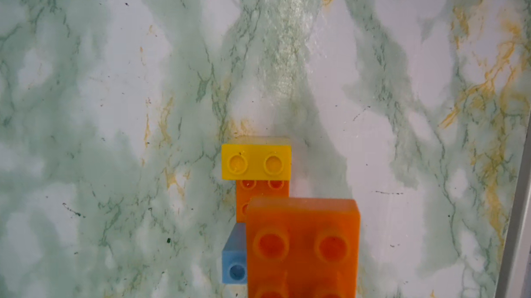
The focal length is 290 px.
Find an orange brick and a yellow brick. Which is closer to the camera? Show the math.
Orange brick: at (302, 233), depth ~ 8.1 cm
Yellow brick: at (256, 158), depth ~ 13.4 cm
Comparison: 8.1 < 13.4
Closer to the camera: orange brick
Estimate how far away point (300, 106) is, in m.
0.177
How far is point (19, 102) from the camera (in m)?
0.168
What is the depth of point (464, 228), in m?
0.194
